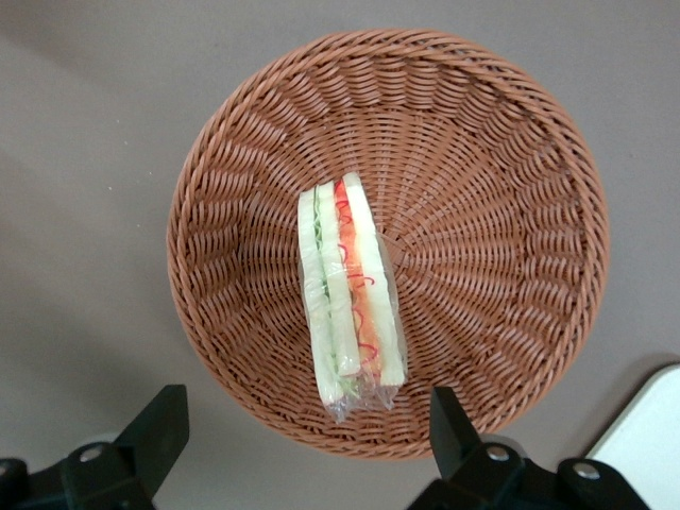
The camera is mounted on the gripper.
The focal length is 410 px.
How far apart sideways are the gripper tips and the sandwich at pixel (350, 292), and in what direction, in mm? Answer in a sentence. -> Centering the tool tip on the sandwich at pixel (350, 292) calls for a sideways translation of 17 mm right.
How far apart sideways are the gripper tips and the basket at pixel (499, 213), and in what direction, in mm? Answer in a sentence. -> Centering the tool tip on the basket at pixel (499, 213) calls for a sideways translation of 129 mm right.
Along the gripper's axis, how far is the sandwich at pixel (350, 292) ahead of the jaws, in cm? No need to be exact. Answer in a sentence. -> In the pointing direction, the distance still to close between the jaws and the sandwich at pixel (350, 292) is 8 cm.
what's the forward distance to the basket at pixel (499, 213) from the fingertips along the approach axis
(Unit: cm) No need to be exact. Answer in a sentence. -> The axial distance from the jaws to the basket at pixel (499, 213) is 15 cm.
